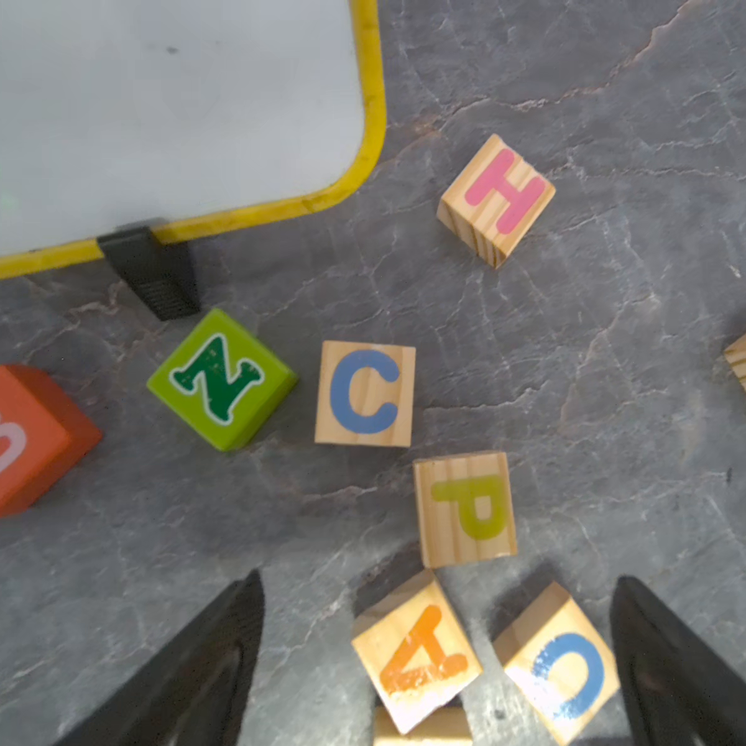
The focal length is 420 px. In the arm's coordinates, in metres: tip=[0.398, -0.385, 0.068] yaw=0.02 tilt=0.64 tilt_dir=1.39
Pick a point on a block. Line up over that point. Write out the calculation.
Block: at (420, 651)
Where the gripper would land: (402, 551)
Offset right in the image ≈ 0.005 m
Offset up in the image ≈ -0.024 m
Image right, in the arm's axes = (cos(yaw), sin(yaw)) = (cos(0.02), sin(0.02)) = (1.000, 0.020)
Image up, in the arm's axes = (-sin(yaw), cos(yaw)) = (-0.020, 1.000)
Move = offset right * image right + offset up * image up = 0.005 * (1.000, 0.020) + (-0.024) * (-0.020, 1.000) = (0.005, -0.024) m
Target = tip + move = (0.398, -0.385) + (0.005, -0.024) = (0.403, -0.409) m
Length of the move = sqrt(0.005^2 + (-0.024)^2) = 0.025 m
Lined up already (within 0.02 m)? 0.025 >= 0.02, so no
